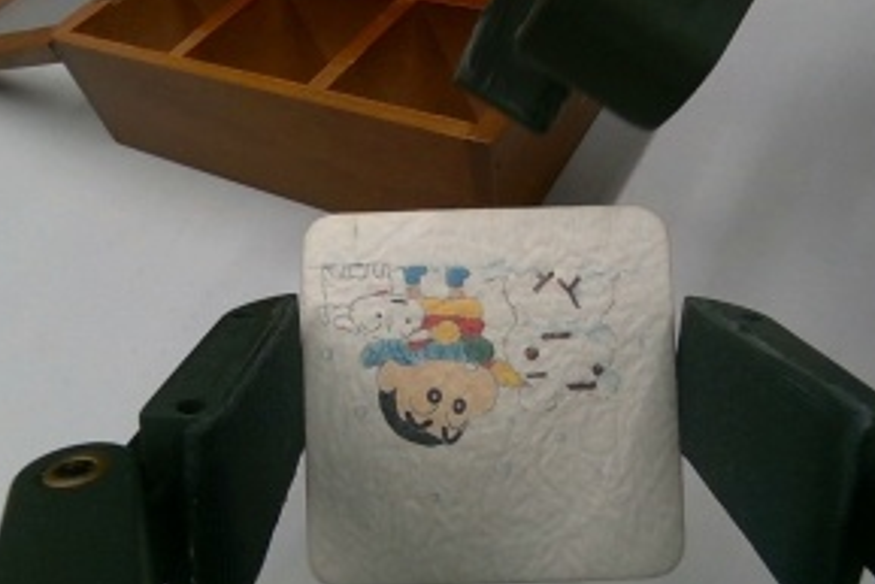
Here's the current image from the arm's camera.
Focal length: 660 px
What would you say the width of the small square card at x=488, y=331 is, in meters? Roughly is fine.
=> About 0.05 meters
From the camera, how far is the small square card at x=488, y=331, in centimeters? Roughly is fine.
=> About 9 centimeters
